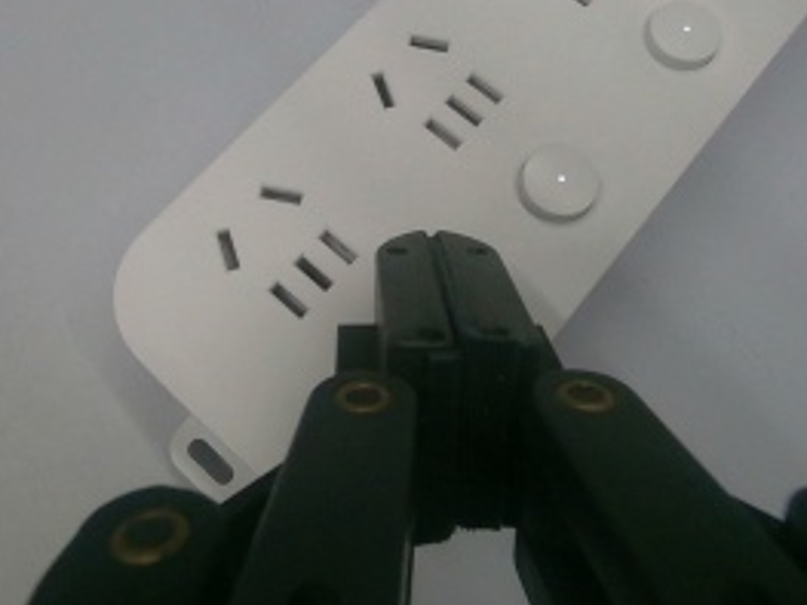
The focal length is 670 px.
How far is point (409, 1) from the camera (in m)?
0.133
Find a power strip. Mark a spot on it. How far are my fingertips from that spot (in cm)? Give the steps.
Where the fingertips would meet: pixel (410, 284), depth ≈ 11.2 cm
Power strip: pixel (510, 109), depth ≈ 12.6 cm
Ahead = object depth - fingertip depth = 12.6 - 11.2 = 1.4 cm
Right of the fingertips ≈ 2.0 cm
Down from the fingertips ≈ -3.2 cm
Straight-line distance = √(ahead² + right² + down²) = √(1.4² + 2.0² + (-3.2)²) = 4.0 cm
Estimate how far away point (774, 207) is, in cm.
15.6
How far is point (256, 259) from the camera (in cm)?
11.7
